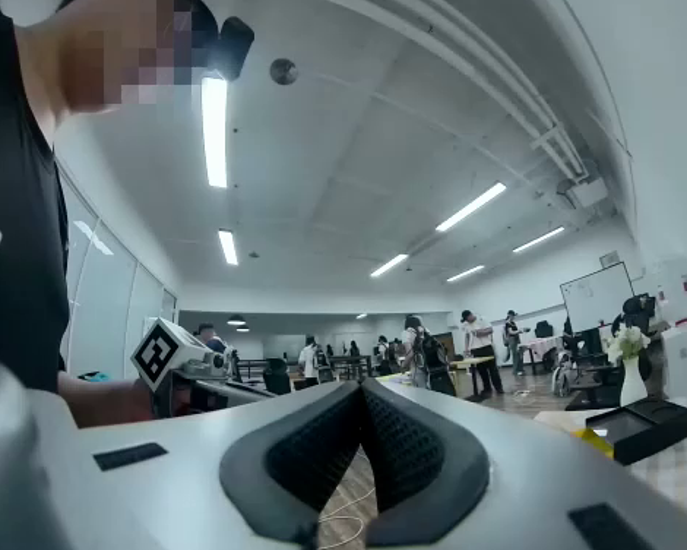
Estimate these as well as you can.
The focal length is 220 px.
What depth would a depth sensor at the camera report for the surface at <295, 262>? Its depth is about 18.3 feet.
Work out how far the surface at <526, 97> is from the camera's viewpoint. Estimated at 3.6 feet.
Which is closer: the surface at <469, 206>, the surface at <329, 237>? The surface at <469, 206> is the nearer one.
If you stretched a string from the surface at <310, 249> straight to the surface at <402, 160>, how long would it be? I'd say 10.0 feet.
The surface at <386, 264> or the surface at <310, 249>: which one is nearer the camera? Should be the surface at <386, 264>.
